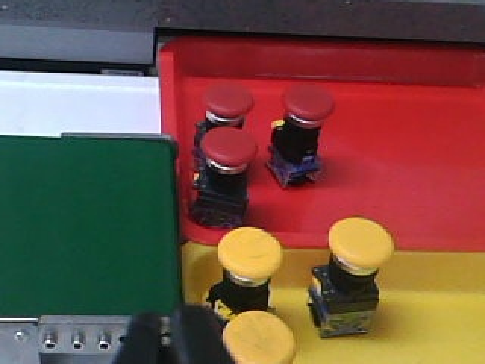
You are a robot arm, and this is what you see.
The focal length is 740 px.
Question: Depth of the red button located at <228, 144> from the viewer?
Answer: 49.6 centimetres

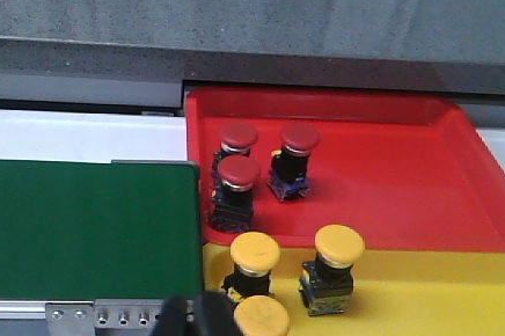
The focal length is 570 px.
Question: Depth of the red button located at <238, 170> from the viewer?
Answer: 49.5 centimetres

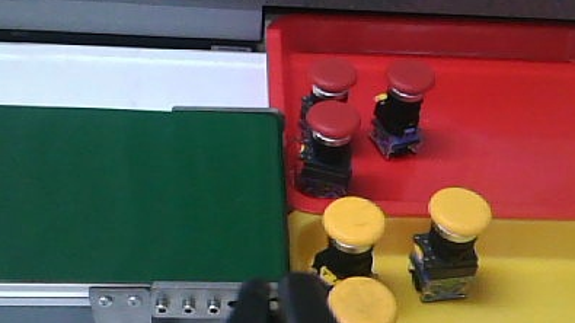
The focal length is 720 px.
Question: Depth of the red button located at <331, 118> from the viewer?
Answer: 49.5 centimetres

